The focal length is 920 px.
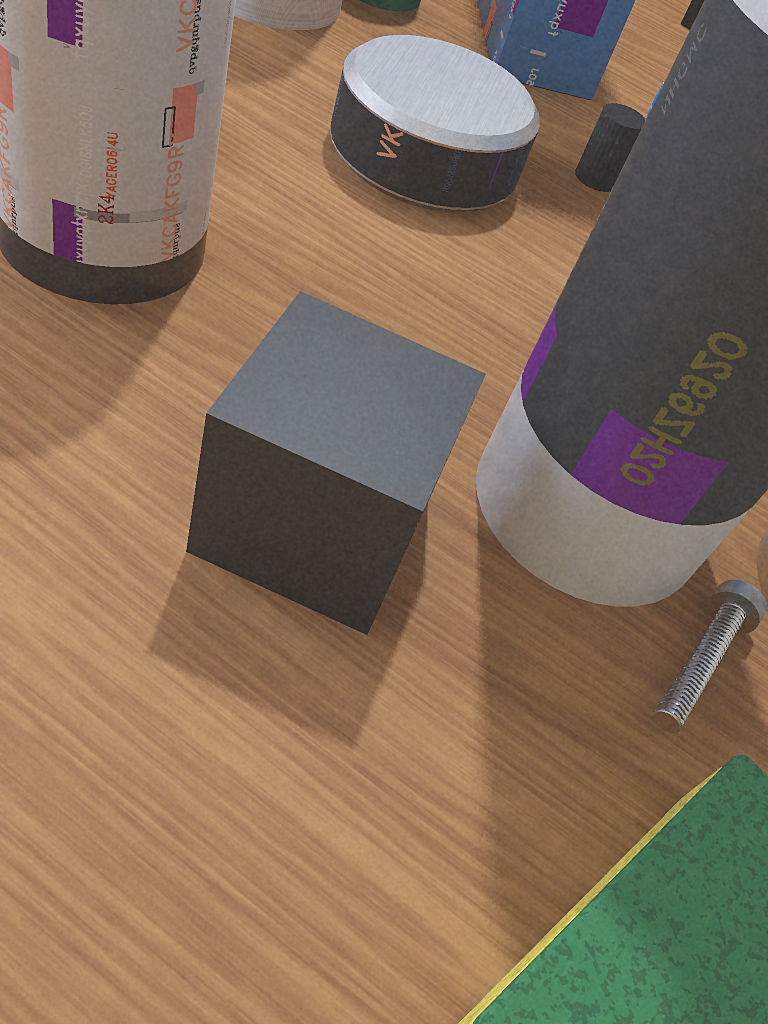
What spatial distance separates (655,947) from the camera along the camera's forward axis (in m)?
0.18

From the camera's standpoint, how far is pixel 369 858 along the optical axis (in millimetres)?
209

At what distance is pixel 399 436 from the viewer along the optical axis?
0.717ft

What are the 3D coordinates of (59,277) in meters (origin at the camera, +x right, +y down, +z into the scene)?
(-0.102, -0.074, 0.292)

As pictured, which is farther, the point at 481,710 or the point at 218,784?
the point at 481,710

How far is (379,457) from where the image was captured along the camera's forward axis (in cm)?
21.3

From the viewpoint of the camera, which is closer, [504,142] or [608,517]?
[608,517]

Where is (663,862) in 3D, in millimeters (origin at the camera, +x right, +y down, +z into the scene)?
(59, 74, 195)

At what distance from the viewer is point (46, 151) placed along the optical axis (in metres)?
0.26

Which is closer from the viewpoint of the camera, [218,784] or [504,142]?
[218,784]

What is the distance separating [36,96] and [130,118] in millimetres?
25

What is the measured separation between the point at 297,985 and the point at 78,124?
22.2 centimetres

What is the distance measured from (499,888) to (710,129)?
0.17 meters

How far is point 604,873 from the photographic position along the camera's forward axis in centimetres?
22.0

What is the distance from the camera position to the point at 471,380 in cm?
23.8

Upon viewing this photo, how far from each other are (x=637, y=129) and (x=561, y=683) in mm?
272

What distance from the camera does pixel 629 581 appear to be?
26.4 cm
